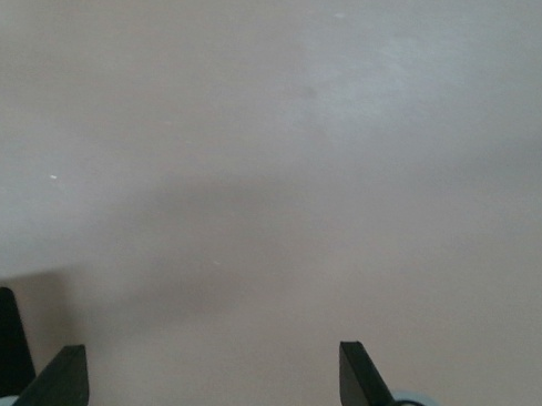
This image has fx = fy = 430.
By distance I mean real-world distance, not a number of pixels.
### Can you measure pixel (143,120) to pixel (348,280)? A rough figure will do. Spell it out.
Twenty-seven centimetres.

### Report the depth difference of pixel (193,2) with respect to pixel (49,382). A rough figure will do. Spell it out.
Thirty centimetres.

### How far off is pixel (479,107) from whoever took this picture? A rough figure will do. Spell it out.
Forty-three centimetres.

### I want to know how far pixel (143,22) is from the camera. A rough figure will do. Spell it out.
Forty-two centimetres.

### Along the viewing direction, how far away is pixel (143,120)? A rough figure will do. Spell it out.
Forty-three centimetres.

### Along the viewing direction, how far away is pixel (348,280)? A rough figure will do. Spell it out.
Forty-six centimetres.

